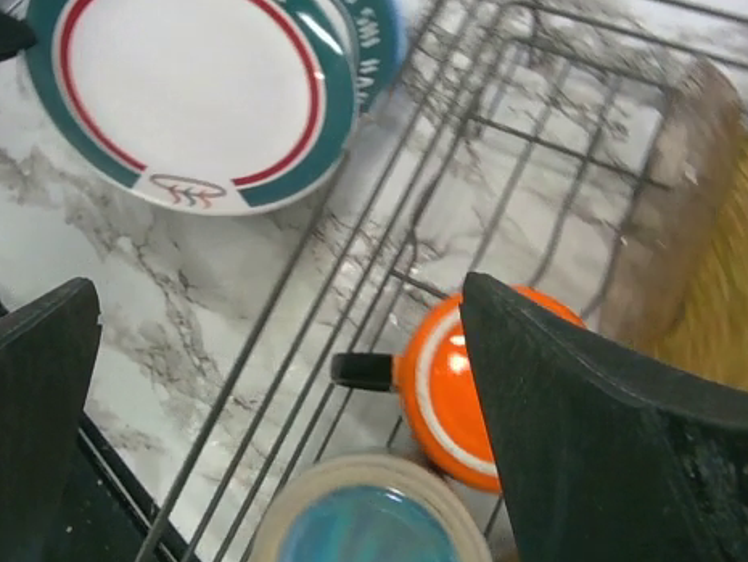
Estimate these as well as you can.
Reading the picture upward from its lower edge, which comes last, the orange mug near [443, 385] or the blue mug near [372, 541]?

the orange mug

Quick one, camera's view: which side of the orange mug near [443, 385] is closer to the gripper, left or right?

left

